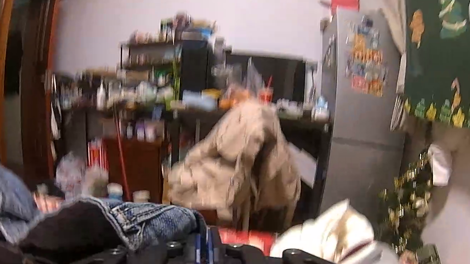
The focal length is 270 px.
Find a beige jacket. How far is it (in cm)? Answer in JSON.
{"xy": [242, 166], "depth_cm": 102.1}
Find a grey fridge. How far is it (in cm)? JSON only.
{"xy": [365, 157], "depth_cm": 133.6}
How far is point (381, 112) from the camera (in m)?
1.243
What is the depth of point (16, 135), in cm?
258.5
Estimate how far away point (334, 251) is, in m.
0.368
